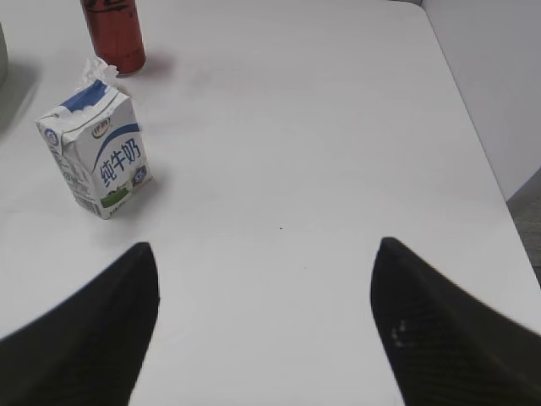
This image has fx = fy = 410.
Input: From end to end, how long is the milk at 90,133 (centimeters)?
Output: 10.9 centimeters
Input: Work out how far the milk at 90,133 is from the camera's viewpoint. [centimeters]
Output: 33.4 centimeters
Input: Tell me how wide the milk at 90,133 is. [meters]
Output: 0.074 meters
